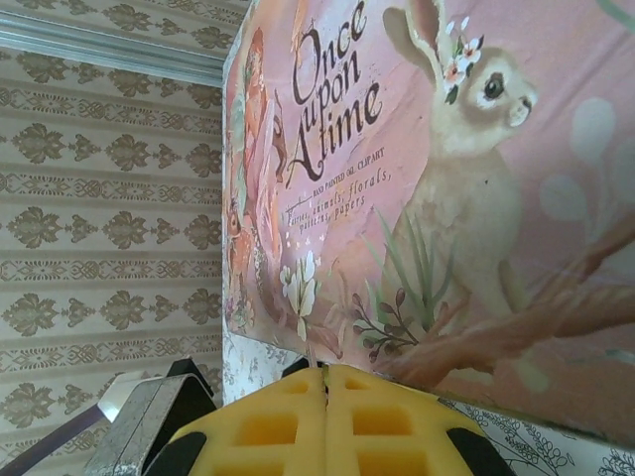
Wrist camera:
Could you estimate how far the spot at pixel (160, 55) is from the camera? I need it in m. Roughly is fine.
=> About 0.71 m
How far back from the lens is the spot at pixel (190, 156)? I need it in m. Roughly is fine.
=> About 0.75 m
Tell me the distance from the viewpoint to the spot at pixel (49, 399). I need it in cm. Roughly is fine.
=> About 62 cm
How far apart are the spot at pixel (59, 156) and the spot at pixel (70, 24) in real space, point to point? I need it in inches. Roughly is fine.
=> About 9 in
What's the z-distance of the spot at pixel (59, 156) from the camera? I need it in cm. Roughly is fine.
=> About 65 cm
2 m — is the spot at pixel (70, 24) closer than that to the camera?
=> Yes
